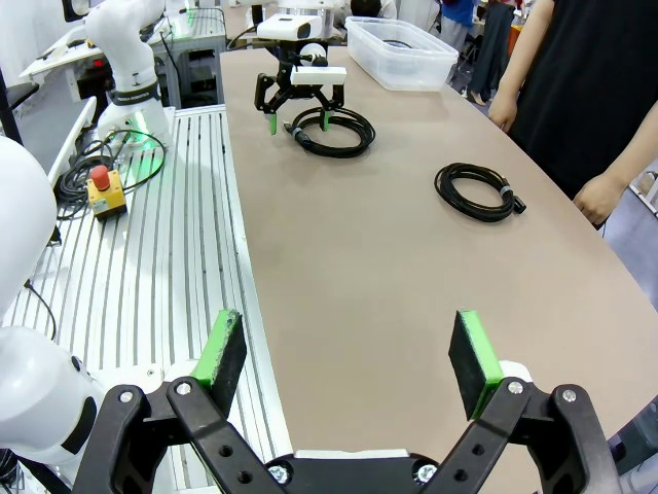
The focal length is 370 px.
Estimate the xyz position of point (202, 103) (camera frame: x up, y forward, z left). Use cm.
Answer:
(102.4, 224.3, 85.5)

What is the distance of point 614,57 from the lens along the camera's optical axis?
0.524m

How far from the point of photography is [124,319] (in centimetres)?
53.4

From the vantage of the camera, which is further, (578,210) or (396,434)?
(578,210)

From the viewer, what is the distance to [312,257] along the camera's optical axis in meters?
0.459

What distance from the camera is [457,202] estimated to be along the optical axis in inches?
21.26

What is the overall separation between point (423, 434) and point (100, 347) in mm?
482

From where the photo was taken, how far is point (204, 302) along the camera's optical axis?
1.873 feet

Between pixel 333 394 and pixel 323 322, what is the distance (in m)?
0.083

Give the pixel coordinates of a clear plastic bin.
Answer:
(401, 53)

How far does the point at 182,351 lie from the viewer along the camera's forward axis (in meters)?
0.510

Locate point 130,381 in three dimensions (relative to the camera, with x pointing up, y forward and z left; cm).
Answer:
(-17.6, 45.4, 28.3)

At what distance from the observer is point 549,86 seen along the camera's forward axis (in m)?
0.717

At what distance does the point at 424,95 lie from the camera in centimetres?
84.2

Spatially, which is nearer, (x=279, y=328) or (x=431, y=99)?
(x=279, y=328)

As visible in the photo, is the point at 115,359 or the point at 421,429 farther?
the point at 115,359

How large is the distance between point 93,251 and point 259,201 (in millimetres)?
378

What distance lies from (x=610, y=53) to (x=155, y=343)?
1.014 meters
